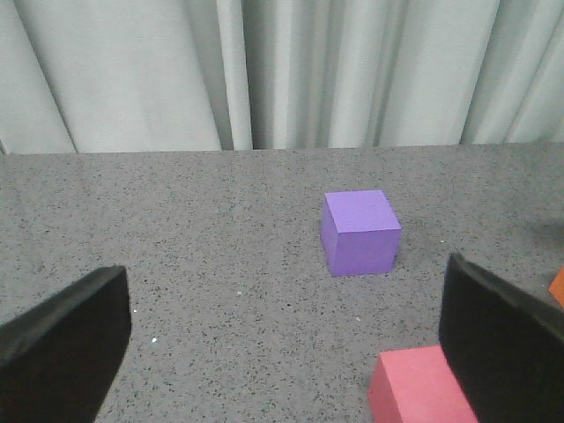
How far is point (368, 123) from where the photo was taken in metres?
0.634

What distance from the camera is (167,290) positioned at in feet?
1.347

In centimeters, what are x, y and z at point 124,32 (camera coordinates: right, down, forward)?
(-18.5, -18.7, 50.9)

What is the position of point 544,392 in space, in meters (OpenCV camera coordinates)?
(0.041, 0.032, 0.068)

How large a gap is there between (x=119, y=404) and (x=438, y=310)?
10.97 inches

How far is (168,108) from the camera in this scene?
22.37 inches

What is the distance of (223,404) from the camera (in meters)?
0.327

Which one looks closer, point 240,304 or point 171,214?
point 240,304

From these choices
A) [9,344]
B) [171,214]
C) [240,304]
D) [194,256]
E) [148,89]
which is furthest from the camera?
[148,89]

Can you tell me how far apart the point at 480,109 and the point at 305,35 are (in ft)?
0.915

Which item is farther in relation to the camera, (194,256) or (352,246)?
(194,256)

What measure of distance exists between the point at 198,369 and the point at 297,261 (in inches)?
5.68

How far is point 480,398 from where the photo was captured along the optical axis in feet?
0.275

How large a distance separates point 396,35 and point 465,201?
23.7 centimetres

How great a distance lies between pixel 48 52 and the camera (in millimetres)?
523

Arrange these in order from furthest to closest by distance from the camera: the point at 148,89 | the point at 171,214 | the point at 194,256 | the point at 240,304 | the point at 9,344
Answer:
the point at 148,89
the point at 171,214
the point at 194,256
the point at 240,304
the point at 9,344

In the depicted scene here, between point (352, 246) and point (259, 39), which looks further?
point (259, 39)

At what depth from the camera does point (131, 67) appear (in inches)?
21.04

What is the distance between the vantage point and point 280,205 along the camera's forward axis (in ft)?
1.689

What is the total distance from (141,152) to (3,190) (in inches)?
6.60

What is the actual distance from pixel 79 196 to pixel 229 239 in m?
0.197

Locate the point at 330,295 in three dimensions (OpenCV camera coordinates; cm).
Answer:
(4.5, 9.8, 40.9)

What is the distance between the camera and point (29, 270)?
1.401 feet
